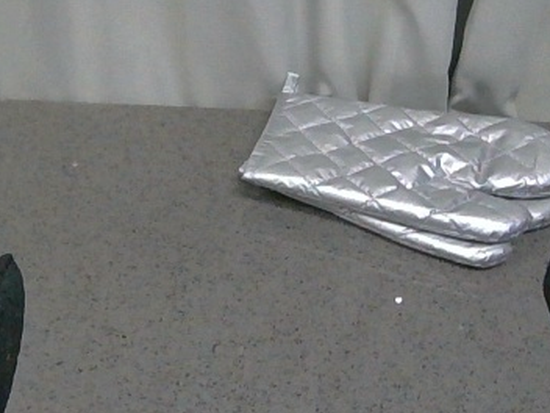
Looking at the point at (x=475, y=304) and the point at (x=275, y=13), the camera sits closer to the point at (x=475, y=304).
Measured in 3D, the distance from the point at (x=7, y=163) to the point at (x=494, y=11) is 0.466 metres.
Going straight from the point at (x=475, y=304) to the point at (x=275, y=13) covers 0.313 metres.
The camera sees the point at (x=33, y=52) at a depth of 0.602 metres.
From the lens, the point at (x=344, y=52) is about 0.610 metres away.
